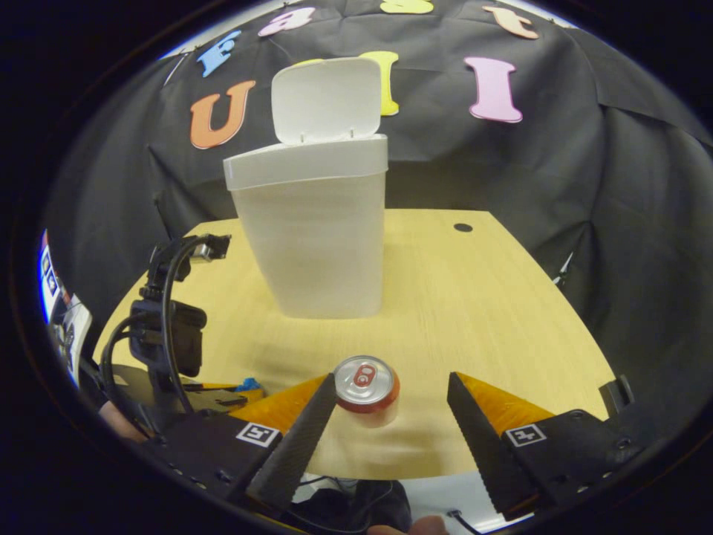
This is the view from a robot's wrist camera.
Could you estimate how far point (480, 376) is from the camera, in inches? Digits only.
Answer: 10.2
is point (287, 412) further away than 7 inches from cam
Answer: No
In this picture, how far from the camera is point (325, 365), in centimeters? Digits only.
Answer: 31.1
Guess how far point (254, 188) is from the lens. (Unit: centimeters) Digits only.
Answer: 24.1
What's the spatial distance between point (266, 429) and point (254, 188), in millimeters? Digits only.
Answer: 259
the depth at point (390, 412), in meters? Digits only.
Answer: 0.194
